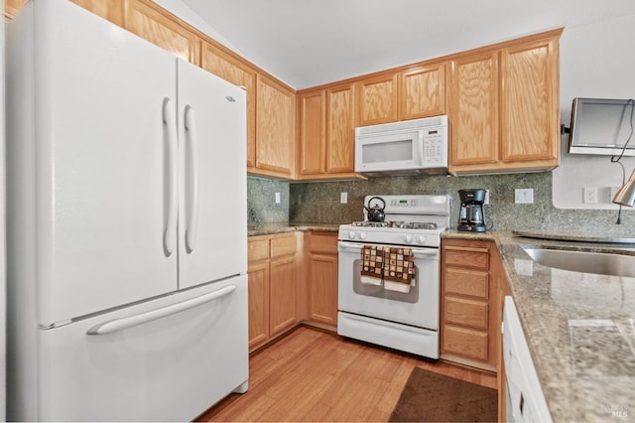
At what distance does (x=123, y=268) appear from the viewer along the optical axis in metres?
1.15

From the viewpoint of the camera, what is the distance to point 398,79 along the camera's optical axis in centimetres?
257

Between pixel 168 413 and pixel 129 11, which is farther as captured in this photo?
pixel 129 11

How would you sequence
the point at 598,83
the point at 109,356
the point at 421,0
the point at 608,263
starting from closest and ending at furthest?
the point at 109,356, the point at 608,263, the point at 421,0, the point at 598,83

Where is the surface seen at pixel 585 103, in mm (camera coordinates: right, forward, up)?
(1841, 2062, 738)

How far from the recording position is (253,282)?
2158 mm

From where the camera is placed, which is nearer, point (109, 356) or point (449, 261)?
point (109, 356)

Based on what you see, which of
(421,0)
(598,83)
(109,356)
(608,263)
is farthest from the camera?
(598,83)

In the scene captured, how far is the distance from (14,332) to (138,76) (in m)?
1.02

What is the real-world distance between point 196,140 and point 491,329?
212 centimetres

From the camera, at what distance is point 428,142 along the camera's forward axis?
91.9 inches

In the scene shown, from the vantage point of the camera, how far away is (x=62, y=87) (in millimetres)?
986

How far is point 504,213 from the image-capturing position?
2.42m

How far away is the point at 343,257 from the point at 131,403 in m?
1.62

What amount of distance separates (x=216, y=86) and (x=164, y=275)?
0.96 meters

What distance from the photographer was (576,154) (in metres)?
2.18

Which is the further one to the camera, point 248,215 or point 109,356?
point 248,215

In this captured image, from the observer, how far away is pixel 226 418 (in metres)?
1.55

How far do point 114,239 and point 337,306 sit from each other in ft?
6.00

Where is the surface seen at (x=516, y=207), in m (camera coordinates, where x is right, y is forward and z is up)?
(1.58, 2.39, 0.04)

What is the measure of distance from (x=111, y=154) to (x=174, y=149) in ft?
0.77

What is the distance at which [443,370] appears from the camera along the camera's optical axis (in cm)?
203

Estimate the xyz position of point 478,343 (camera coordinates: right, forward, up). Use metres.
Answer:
(1.08, 2.01, -0.88)
